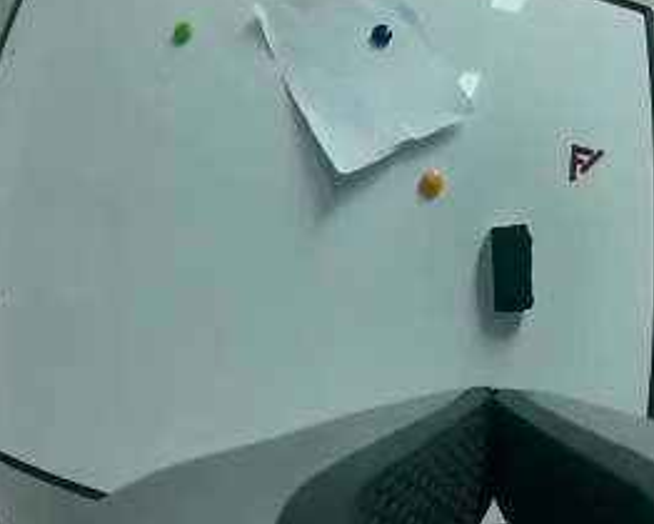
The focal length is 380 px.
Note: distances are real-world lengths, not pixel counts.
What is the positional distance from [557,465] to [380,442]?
0.040 meters

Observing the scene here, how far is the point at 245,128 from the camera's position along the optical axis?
52.7 centimetres

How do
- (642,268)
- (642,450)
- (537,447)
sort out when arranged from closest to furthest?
(642,450) < (537,447) < (642,268)

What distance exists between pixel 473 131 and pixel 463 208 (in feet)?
0.369

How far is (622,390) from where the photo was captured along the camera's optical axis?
17.33 inches

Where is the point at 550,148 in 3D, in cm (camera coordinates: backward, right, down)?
(-45.2, 30.7, -16.2)

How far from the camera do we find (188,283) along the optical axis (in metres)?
0.546

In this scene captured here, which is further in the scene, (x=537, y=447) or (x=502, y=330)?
(x=502, y=330)

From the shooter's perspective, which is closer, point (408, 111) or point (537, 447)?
point (537, 447)

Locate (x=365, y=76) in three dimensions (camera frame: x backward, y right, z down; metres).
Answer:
(-0.494, 0.040, -0.255)

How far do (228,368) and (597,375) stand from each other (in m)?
0.519

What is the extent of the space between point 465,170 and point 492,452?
0.441 meters

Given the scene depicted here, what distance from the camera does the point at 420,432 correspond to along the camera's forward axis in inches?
3.36

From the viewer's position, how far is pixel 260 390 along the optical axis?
1.749 ft

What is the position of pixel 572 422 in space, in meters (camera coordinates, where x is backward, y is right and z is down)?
(-0.076, 0.055, 0.042)

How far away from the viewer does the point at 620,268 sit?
437 mm

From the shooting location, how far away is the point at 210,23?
53.7 centimetres

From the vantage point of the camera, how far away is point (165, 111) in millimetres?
549

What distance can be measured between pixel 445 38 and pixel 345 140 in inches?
8.57

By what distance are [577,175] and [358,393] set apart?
1.433 ft

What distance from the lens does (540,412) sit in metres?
0.085

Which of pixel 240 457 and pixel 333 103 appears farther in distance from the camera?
pixel 333 103

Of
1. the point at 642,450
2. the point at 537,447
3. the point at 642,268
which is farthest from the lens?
the point at 642,268
